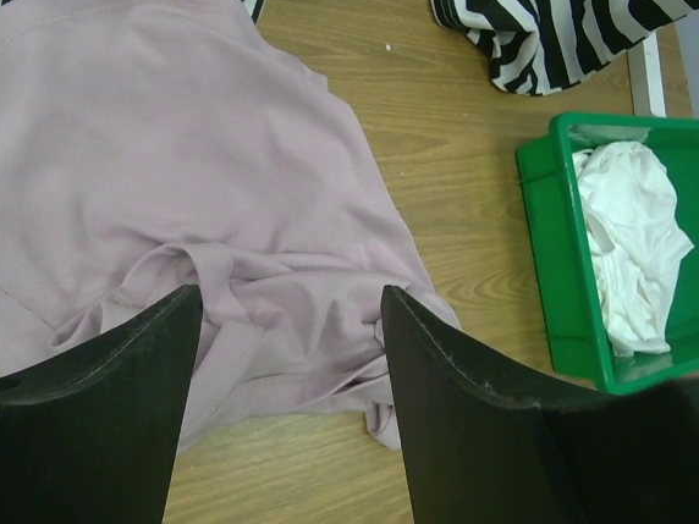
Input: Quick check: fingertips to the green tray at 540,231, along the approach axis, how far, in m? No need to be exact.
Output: 0.21 m
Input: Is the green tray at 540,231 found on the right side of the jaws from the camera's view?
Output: yes
